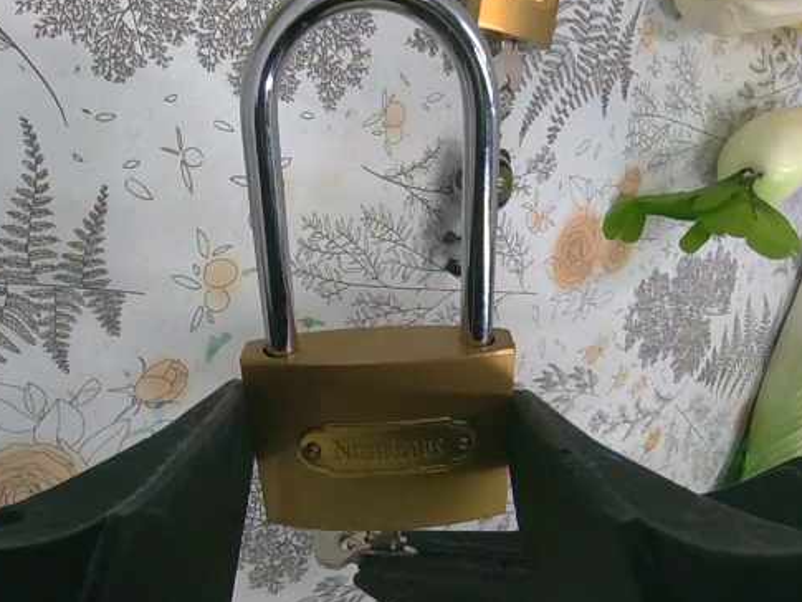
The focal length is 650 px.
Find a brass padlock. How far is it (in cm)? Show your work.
Pixel: (379, 425)
Edges: (257, 248), (493, 248)
Span in the image = 493 - 257 = 236 px
Real span: about 4.6 cm
Depth = focal length * real span / span in the image = 650 * 4.6 / 236 = 12.7 cm
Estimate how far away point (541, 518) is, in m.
0.117
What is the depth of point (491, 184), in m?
0.120
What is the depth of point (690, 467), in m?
0.566
